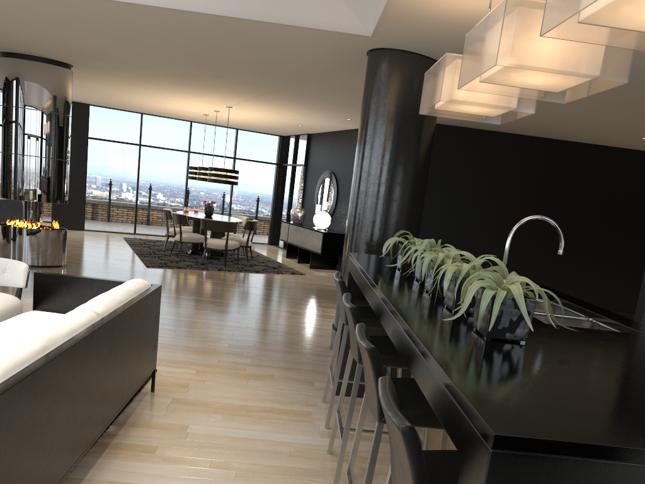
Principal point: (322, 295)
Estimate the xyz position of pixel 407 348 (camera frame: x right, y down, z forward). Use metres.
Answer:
(0.28, 0.18, 1.83)

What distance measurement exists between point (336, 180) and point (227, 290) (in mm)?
4497

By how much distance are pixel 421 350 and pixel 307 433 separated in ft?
6.50

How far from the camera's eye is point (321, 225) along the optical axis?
1071cm

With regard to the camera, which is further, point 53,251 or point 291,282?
point 291,282

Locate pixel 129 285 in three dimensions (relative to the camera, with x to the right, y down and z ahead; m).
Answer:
(-1.14, -0.06, 3.29)

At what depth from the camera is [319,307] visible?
7295 millimetres

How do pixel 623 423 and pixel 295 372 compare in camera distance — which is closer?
pixel 623 423

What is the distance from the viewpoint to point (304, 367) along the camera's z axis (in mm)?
4747

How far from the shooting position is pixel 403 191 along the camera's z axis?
198 inches

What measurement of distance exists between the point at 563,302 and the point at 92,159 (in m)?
11.7

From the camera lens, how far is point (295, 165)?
1305cm

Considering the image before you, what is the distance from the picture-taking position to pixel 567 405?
1.25m

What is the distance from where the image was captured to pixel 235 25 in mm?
4604

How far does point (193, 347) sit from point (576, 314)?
323 centimetres

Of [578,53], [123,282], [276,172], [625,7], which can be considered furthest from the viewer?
[276,172]

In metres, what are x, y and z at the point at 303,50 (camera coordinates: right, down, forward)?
(-0.18, -2.26, 5.14)

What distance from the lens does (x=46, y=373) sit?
2.02m

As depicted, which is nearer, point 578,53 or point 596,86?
point 578,53

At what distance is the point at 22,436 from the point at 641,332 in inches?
93.6

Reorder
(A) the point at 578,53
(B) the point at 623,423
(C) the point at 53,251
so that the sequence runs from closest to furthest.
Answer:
(B) the point at 623,423
(A) the point at 578,53
(C) the point at 53,251

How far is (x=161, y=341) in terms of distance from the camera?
496cm

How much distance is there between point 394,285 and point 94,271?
628cm
